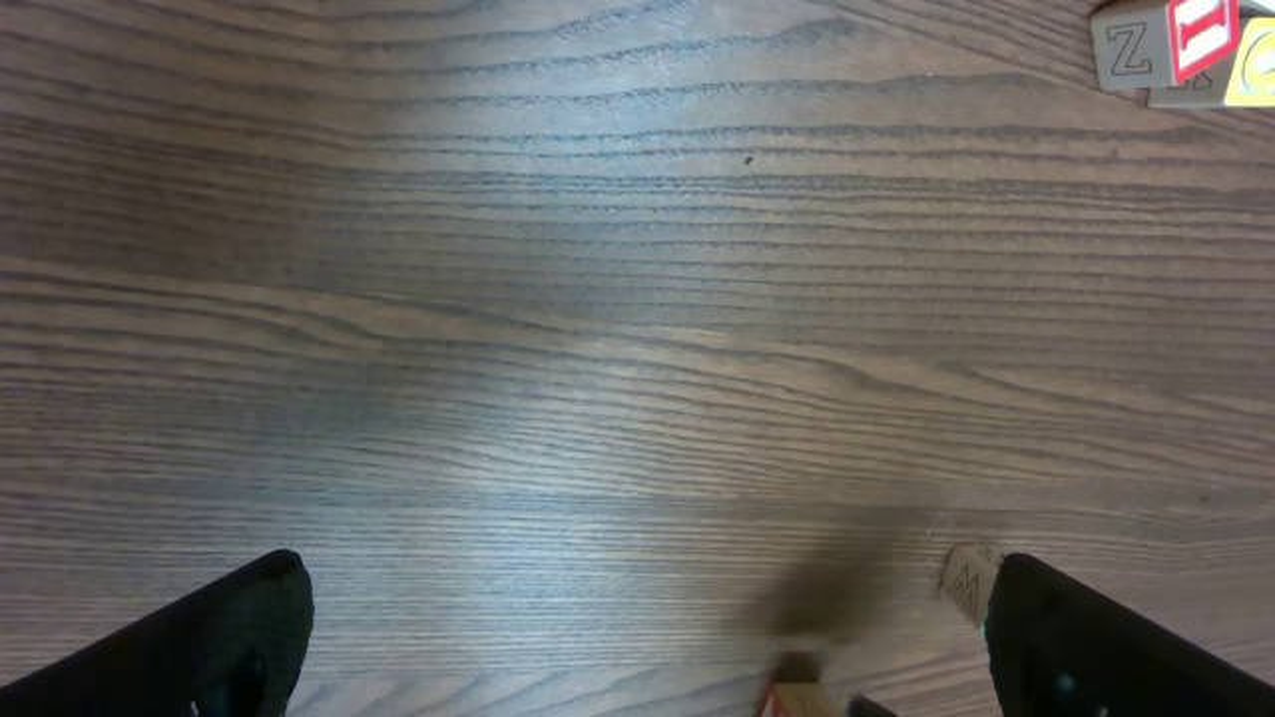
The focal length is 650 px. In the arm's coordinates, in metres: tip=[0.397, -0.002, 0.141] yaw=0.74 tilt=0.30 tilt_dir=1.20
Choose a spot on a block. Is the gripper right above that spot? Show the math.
Block: at (1162, 38)
Spot straight below the gripper: (528, 325)
Gap right in the image: about 0.225 m
Gap up in the image: about 0.099 m
Image right, in the arm's axes = (cos(yaw), sin(yaw)) = (cos(0.74), sin(0.74)) = (0.738, 0.674)
Image up, in the arm's axes = (-sin(yaw), cos(yaw)) = (-0.674, 0.738)
Move = gap right * image right + gap up * image up = 0.225 * (0.738, 0.674) + 0.099 * (-0.674, 0.738) = (0.099, 0.225) m
Goal = tip + move = (0.397, -0.002) + (0.099, 0.225) = (0.496, 0.223) m
Distance to move = sqrt(0.099^2 + 0.225^2) = 0.246 m
Lined up (within 0.02 m)? 0.246 >= 0.02, so no
